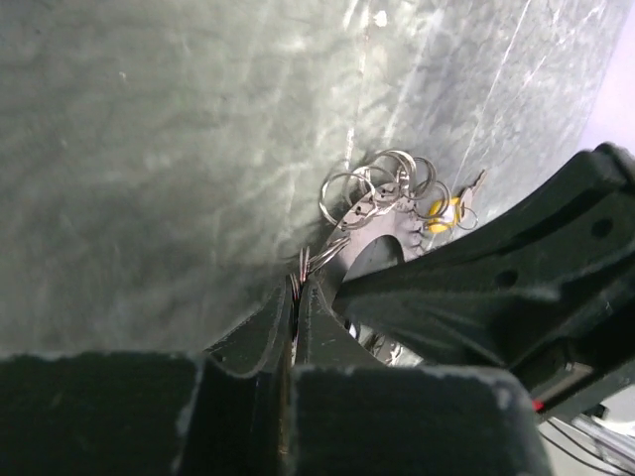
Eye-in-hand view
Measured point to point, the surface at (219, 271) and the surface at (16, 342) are six centimetres apart.
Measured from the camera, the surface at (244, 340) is nine centimetres away.
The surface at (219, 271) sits thirteen centimetres from the camera.
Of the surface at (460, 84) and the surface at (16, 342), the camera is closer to the surface at (16, 342).
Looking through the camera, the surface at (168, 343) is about thirteen centimetres away.
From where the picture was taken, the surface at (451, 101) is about twenty-two centimetres away.
